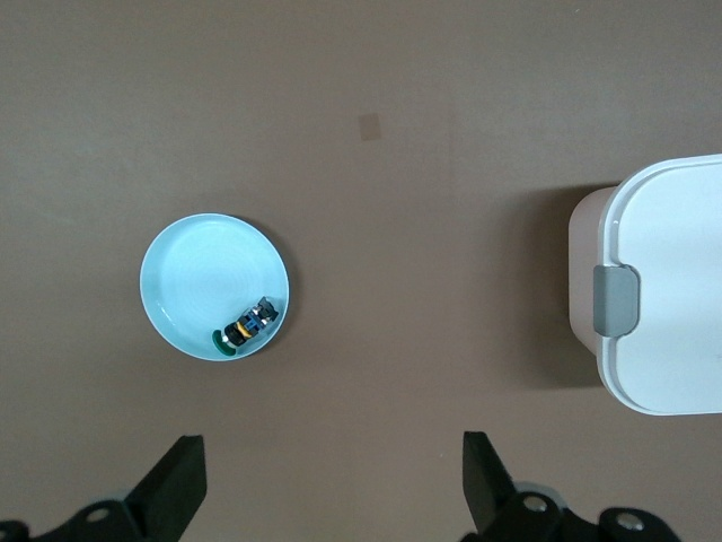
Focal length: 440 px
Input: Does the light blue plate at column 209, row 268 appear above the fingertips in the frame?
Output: yes
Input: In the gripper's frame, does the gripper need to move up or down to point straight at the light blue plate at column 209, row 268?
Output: up
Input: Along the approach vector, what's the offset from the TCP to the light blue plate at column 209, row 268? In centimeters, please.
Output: 38.7
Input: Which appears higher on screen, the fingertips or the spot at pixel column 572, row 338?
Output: the spot at pixel column 572, row 338
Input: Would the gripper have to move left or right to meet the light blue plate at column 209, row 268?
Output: left
